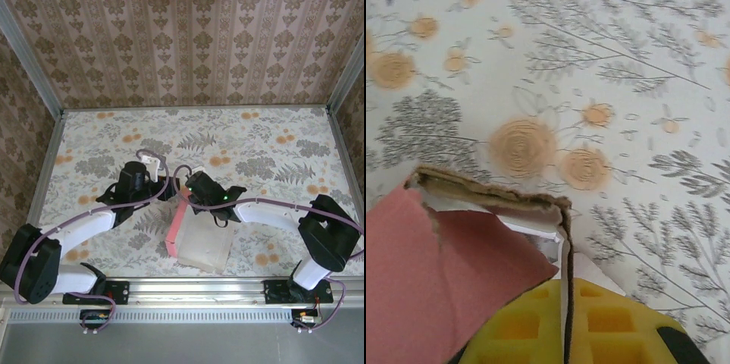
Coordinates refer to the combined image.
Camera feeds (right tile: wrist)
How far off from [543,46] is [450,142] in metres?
0.094

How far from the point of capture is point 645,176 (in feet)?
0.603

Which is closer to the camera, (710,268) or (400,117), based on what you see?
(710,268)

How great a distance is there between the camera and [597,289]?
0.083m

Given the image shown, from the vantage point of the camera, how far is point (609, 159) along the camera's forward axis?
0.187 m

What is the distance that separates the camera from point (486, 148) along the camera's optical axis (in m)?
0.190

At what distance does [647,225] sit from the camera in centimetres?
17.6

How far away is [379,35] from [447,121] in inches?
3.37

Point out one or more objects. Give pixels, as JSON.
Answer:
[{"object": "paper box", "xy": [398, 281]}]

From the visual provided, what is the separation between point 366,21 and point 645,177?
22.4cm

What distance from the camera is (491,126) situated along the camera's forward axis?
19.3 cm

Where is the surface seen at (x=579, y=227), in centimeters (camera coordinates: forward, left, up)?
(17.6, -1.9, -2.7)

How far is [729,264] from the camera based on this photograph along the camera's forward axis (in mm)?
169

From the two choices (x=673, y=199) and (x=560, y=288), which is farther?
(x=673, y=199)

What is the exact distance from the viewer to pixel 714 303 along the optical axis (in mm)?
164

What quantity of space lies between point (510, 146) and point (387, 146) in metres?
0.079

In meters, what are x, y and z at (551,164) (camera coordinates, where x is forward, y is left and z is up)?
(0.187, -0.002, 0.011)

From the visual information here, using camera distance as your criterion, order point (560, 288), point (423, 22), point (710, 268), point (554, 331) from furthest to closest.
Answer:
point (423, 22), point (710, 268), point (560, 288), point (554, 331)
